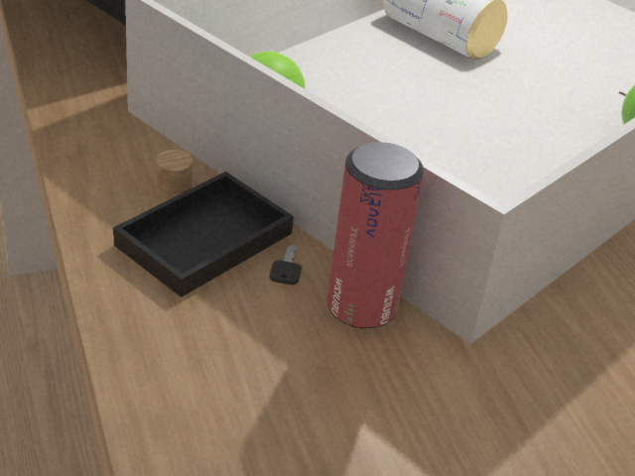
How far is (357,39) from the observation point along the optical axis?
1.113m

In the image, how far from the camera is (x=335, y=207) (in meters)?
0.814

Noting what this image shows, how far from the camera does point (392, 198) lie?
27.25 inches

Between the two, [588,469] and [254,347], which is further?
[254,347]

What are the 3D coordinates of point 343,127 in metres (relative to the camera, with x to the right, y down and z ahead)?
(0.019, -0.081, 0.770)

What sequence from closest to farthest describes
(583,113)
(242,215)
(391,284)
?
(391,284) → (242,215) → (583,113)

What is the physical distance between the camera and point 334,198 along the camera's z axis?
81.0 cm

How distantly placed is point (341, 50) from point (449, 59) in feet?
0.372

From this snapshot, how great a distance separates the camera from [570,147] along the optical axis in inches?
38.80

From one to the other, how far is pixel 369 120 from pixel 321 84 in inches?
2.91

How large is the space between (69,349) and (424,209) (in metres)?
1.008

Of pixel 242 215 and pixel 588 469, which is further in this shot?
pixel 242 215

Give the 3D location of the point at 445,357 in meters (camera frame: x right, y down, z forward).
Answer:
(0.092, 0.086, 0.755)

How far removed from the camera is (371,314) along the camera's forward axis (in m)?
0.757

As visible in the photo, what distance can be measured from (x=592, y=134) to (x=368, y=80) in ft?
0.735

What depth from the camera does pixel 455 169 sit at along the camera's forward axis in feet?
3.081

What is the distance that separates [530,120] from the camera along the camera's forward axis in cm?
101.6
